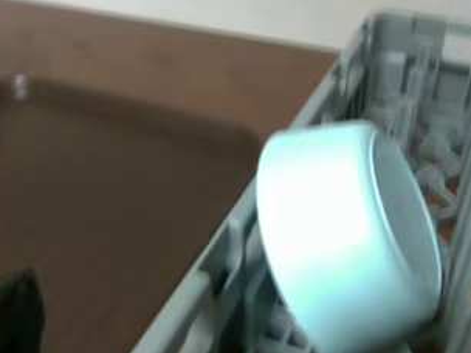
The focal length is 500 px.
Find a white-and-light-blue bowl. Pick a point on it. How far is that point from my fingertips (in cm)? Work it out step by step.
Where the fingertips would meet: at (302, 309), depth: about 9.5 cm
White-and-light-blue bowl: at (347, 237), depth: about 20.7 cm
Forward = object depth - fingertip depth = 20.7 - 9.5 = 11.2 cm
Right of the fingertips: about 1.8 cm
Down from the fingertips: about 1.2 cm
Total distance = sqrt(forward^2 + right^2 + down^2) = sqrt(11.2^2 + 1.8^2 + 1.2^2) = 11.4 cm
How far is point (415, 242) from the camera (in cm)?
23.9
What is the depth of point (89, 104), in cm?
48.3
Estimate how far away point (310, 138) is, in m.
0.25
